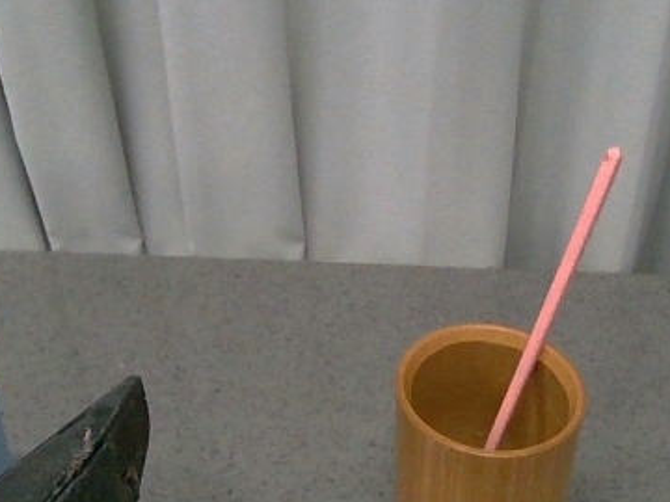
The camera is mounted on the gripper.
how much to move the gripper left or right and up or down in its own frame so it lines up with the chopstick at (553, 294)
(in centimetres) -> 7.0 centimetres to the right / 12.0 centimetres down.
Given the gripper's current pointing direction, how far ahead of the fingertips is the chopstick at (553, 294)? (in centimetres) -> Roughly 19.5 centimetres.
